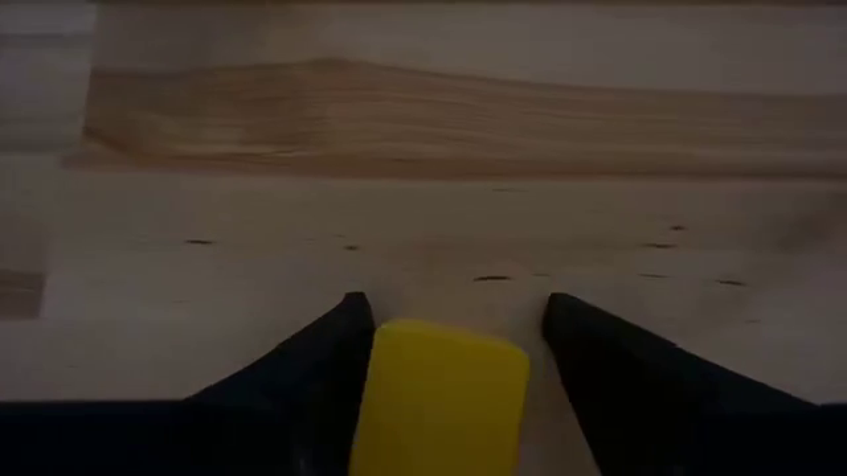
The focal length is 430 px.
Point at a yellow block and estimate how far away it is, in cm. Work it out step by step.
Position in the image: (440, 394)
Edges: (363, 395), (521, 416)
Span in the image = √((521 − 363)² + (416 − 395)²) = 159 px
True span ≈ 3.1 cm
Depth = focal length × true span / span in the image = 430 × 3.1 / 159 = 8.4 cm
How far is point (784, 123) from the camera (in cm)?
10.6
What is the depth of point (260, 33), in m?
0.11
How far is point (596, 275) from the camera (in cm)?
10.4
